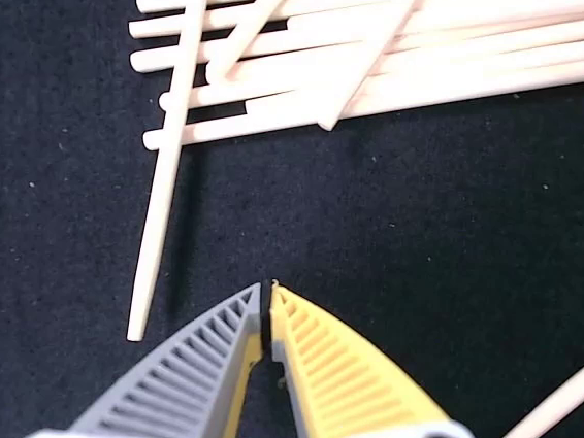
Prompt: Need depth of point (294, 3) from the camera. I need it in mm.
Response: 136mm, roughly.

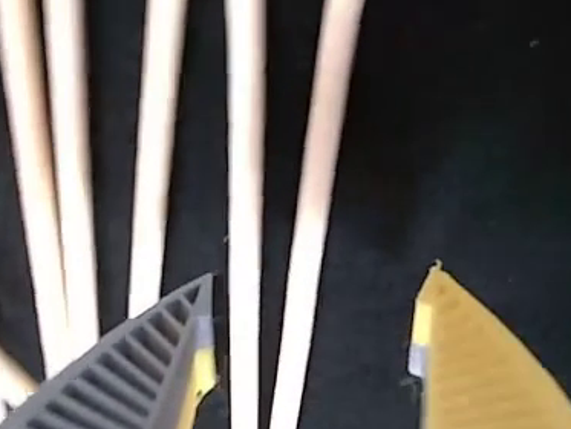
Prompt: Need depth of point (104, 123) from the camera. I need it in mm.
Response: 134mm, roughly.

